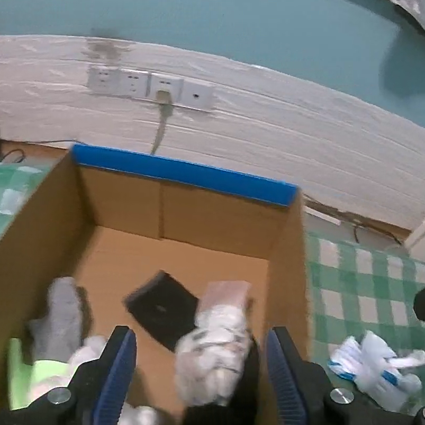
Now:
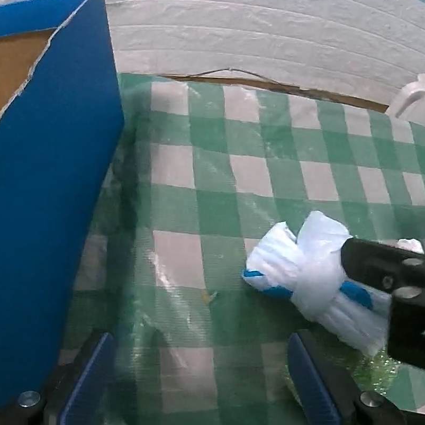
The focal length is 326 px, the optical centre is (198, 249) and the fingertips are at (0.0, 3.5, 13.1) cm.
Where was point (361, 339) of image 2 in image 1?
[389, 402]
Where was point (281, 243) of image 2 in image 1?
[352, 347]
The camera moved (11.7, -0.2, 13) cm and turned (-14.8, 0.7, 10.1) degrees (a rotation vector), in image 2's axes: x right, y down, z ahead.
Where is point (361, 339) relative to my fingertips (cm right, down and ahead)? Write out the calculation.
Same point in image 1: (389, 402)
Lens distortion: too large to triangulate
Estimated depth ≈ 16.1 cm
Right of the camera ≈ 9.1 cm
Down from the camera ≈ 5.1 cm
Offset = (right, down, depth) - fingertips = (9.1, 5.1, 16.1) - (0.0, 3.5, 13.1) = (9.1, 1.6, 3.0) cm
Is that point where the fingertips would close? no
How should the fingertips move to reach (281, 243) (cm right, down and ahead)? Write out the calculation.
Same point in image 1: (352, 347)
Lens distortion: too large to triangulate
Estimated depth ≈ 18.0 cm
Right of the camera = (x - centre x) × depth / focal length = (281 - 198) × 18.0 / 326 = 4.6 cm
Down from the camera = (y - centre y) × depth / focal length = (243 - 249) × 18.0 / 326 = -0.3 cm
Offset = (right, down, depth) - fingertips = (4.6, -0.3, 18.0) - (0.0, 3.5, 13.1) = (4.6, -3.8, 4.9) cm
Is that point where the fingertips would close? no
